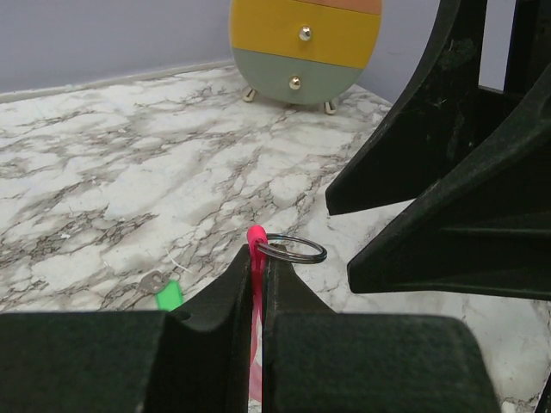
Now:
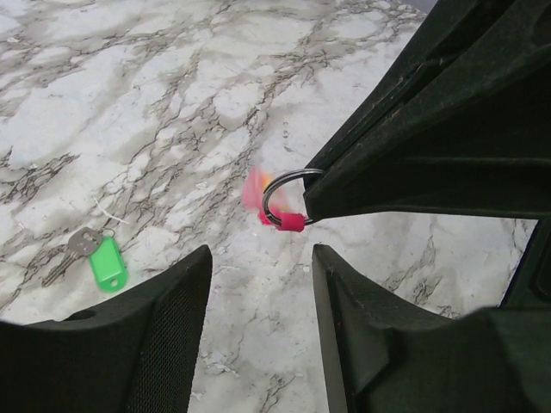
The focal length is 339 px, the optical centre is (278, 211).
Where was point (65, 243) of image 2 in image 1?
[138, 281]
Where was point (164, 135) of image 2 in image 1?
[227, 207]
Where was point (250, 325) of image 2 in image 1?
hidden
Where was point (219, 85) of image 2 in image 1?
[274, 173]
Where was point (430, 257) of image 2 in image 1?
hidden
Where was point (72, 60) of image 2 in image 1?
[162, 147]
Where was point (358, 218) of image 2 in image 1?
[393, 291]
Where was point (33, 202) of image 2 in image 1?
[117, 246]
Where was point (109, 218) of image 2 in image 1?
[176, 266]
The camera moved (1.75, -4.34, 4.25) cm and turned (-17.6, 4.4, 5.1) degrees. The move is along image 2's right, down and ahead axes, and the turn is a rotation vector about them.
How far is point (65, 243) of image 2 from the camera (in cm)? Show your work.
Same point in image 1: (138, 281)
Lens distortion: small
With the camera's turn undone = (138, 281) rotated by (17.6, -4.4, -5.1) degrees = (112, 190)
Parallax in y = 190 - 243 = -53 px
Pixels from centre = 190 - 211 = -21 px
Depth = (focal length × move down - pixels from centre × move ahead) / parallax = (339 × (-4.34) - (-21) × 4.25) / (-53) = (-1471.26 - (-89.25)) / (-53) = -1382.01 / (-53) = 26.1 cm
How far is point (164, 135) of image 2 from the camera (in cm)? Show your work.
Same point in image 1: (227, 207)
Lens distortion: small
With the camera's turn undone = (227, 207) rotated by (17.6, -4.4, -5.1) degrees = (191, 104)
Parallax in y = 104 - 135 = -31 px
Pixels from centre = 104 - 211 = -107 px
Depth = (focal length × move down - pixels from centre × move ahead) / parallax = (339 × (-4.34) - (-107) × 4.25) / (-31) = (-1471.26 - (-454.75)) / (-31) = -1016.51 / (-31) = 32.8 cm
